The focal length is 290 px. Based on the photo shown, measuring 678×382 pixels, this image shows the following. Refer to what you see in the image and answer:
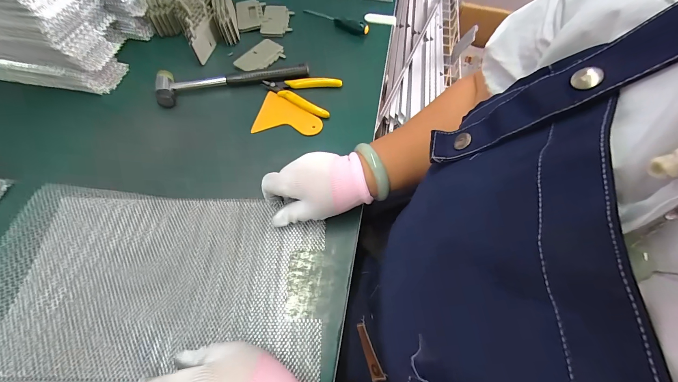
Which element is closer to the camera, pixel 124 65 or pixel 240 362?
pixel 240 362

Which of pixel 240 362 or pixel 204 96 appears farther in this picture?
pixel 204 96

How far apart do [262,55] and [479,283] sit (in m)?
0.485

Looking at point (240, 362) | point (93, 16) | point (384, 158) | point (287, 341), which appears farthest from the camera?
point (93, 16)

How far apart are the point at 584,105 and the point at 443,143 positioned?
0.294 feet

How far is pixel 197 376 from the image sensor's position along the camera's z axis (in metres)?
0.236

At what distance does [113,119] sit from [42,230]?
0.188m

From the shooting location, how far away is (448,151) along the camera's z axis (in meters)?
0.231

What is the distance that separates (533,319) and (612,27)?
0.543ft

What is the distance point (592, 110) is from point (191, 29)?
0.518 metres

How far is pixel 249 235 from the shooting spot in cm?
35.8

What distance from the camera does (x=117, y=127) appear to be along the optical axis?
42.3 centimetres

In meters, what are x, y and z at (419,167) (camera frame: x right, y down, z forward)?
(0.091, -0.027, 0.333)

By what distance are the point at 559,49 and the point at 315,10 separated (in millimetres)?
491

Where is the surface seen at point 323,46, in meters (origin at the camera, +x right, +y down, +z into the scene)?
(-0.029, -0.277, 0.561)

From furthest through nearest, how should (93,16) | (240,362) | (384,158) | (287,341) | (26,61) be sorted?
1. (93,16)
2. (26,61)
3. (384,158)
4. (287,341)
5. (240,362)

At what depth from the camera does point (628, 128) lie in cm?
14.8

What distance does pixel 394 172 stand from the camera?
1.106 ft

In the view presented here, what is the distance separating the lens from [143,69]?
483 mm

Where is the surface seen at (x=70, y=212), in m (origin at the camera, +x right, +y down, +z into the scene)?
(-0.298, 0.024, 0.323)

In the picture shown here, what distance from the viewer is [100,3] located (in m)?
0.465

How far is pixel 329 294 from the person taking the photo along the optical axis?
1.073ft

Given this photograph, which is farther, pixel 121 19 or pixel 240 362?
pixel 121 19
